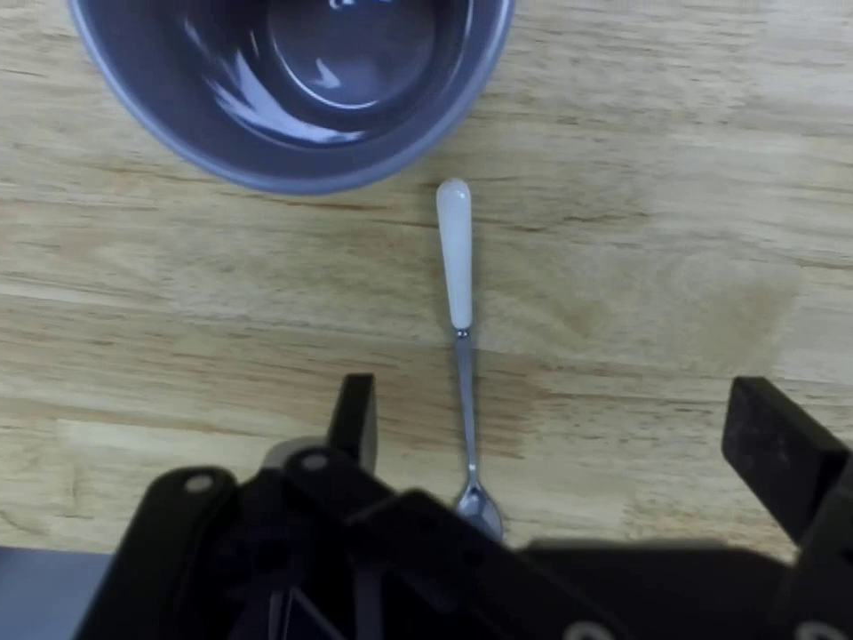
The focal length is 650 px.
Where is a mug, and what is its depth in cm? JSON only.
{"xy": [217, 148], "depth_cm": 13.6}
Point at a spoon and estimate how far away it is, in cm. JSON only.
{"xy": [463, 342], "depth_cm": 27.4}
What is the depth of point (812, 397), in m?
0.291
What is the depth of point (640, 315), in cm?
27.7
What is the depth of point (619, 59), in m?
0.244
